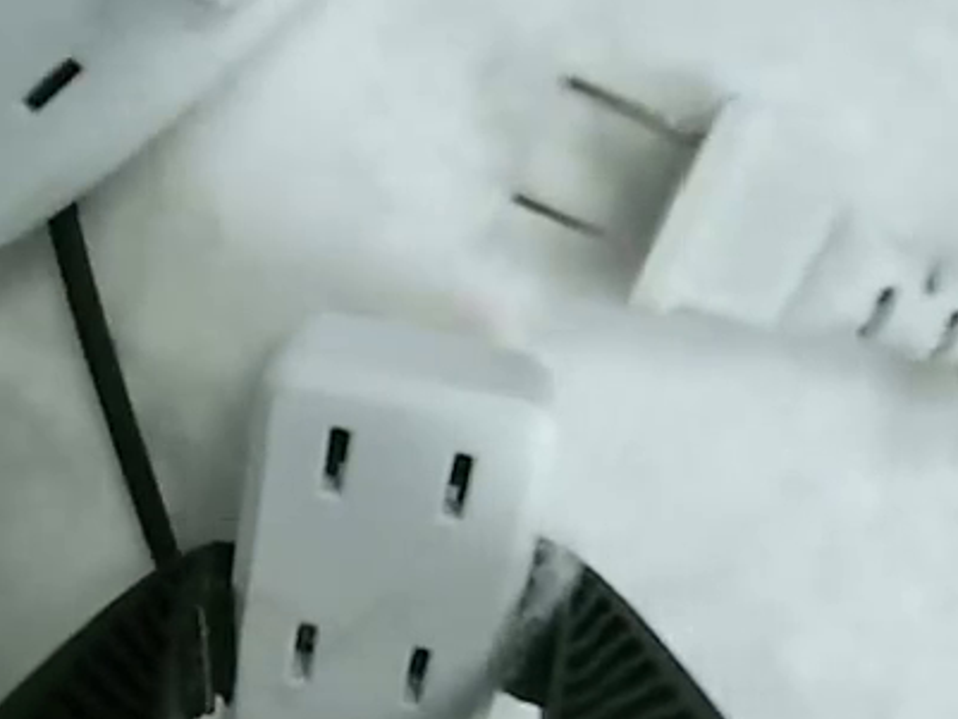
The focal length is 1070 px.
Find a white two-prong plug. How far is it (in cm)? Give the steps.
Pixel: (751, 242)
Edge pixels: (757, 325), (796, 123)
Size in the image = √((796 - 757)² + (325 - 123)²) = 206 px
Physical size ≈ 2.2 cm
Distance = focal length × physical size / size in the image = 1070 × 2.2 / 206 = 11.4 cm
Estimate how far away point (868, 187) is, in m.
0.115
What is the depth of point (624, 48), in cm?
11.6
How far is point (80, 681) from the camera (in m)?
0.106
